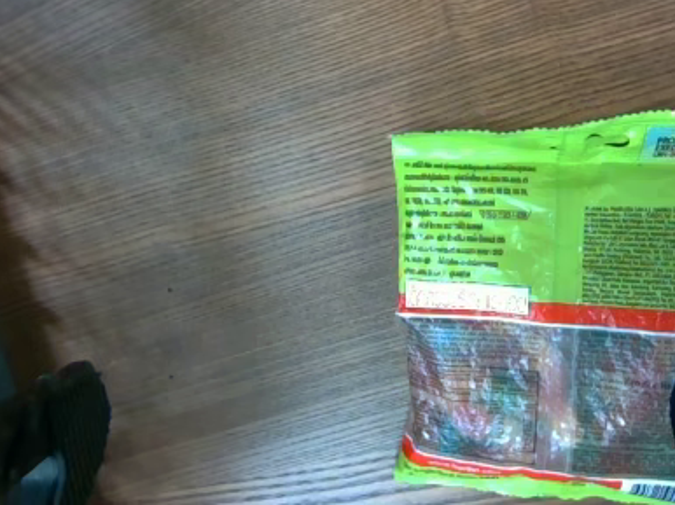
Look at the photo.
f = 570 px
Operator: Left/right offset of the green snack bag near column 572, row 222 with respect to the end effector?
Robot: right 6.9 centimetres
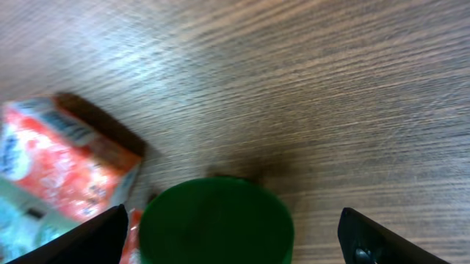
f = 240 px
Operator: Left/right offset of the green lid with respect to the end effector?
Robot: left 0.7 centimetres
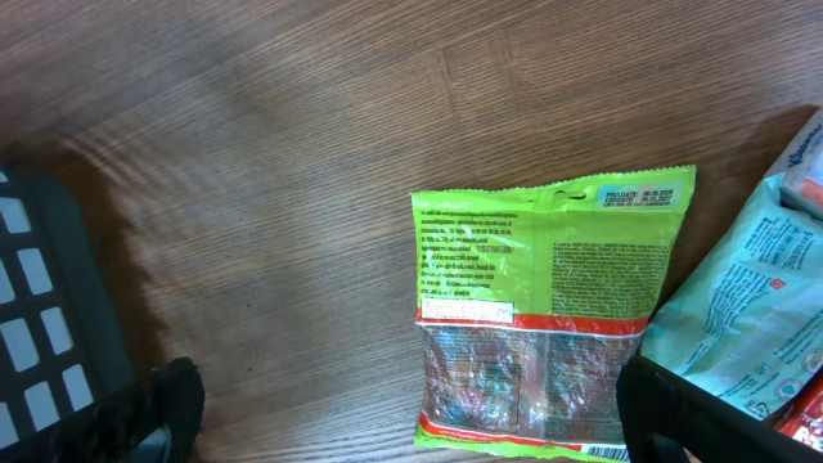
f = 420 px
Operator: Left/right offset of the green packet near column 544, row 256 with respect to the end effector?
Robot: right 7.0 centimetres
